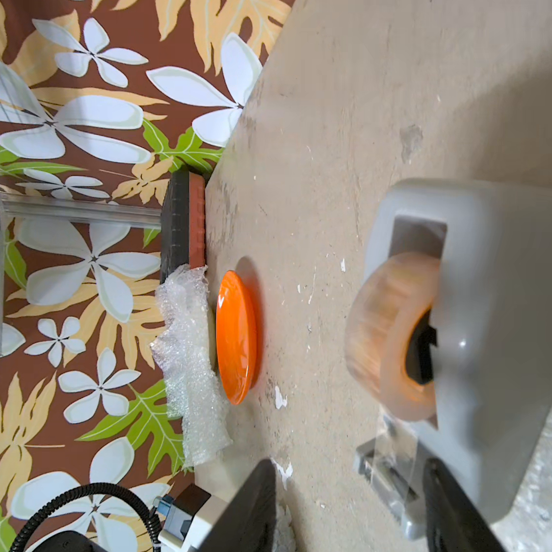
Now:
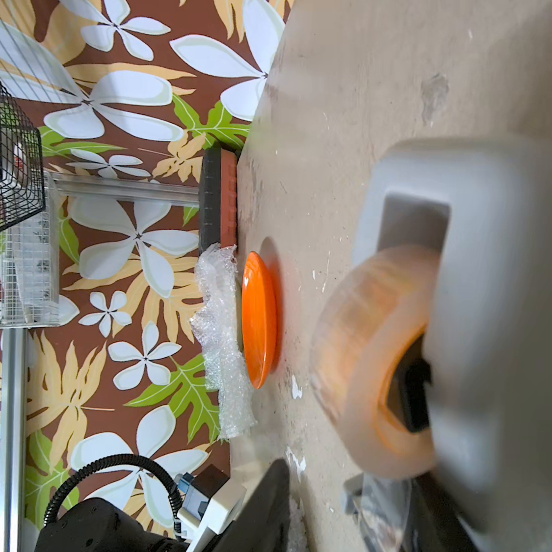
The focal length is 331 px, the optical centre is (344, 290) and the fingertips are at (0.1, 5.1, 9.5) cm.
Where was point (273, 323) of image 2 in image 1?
[254, 337]
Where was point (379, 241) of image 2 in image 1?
[390, 250]
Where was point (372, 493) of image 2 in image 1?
[384, 451]
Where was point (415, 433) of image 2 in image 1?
[424, 385]
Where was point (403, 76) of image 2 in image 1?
[384, 123]
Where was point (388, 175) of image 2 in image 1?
[396, 203]
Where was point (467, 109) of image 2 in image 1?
[438, 153]
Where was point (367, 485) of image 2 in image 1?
[380, 444]
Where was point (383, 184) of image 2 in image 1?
[392, 209]
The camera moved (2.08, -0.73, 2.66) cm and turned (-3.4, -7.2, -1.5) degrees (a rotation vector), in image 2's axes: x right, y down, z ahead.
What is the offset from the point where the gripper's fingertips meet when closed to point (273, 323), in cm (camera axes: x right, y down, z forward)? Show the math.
Same point in image 1: (254, 337)
Lens distortion: small
With the camera's turn undone = (254, 337) rotated by (3.4, 7.2, 1.5) degrees = (297, 314)
Shift in x = 297 − 273 = 24 px
Pixels from centre = 297 − 344 = -47 px
Depth = (focal length × move right − pixels from centre × move ahead) ÷ shift = (331 × 2.08 − (-47) × 2.66) ÷ 24 = (688.48 − (-125.02)) ÷ 24 = 813.5 ÷ 24 = 33.9 cm
Right of the camera ≈ -7.3 cm
Down from the camera ≈ 3.1 cm
From the fingertips = (right, down, depth) − fingertips = (-7.3, 3.1, 33.9) − (0.1, 5.1, 9.5) = (-7.4, -2.0, 24.4) cm
Is that point where the fingertips would close? no
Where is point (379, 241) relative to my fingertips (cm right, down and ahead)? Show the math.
Same point in image 1: (390, 250)
Lens distortion: small
With the camera's turn undone = (390, 250) rotated by (3.4, 7.2, 1.5) degrees = (435, 230)
Shift in x = 435 − 379 = 56 px
Pixels from centre = 435 − 344 = 91 px
Depth = (focal length × move right − pixels from centre × move ahead) ÷ shift = (331 × 2.08 − 91 × 2.66) ÷ 56 = (688.48 − 242.06) ÷ 56 = 446.42 ÷ 56 = 8.0 cm
Right of the camera = (x − centre x) × depth ÷ focal length = (379 − 344) × 8.0 ÷ 331 = 0.8 cm
Down from the camera = (y − centre y) × depth ÷ focal length = (241 − 290) × 8.0 ÷ 331 = -1.2 cm
From the fingertips = (right, down, depth) − fingertips = (0.8, -1.2, 8.0) − (0.1, 5.1, 9.5) = (0.7, -6.3, -1.5) cm
Is that point where the fingertips would close? no
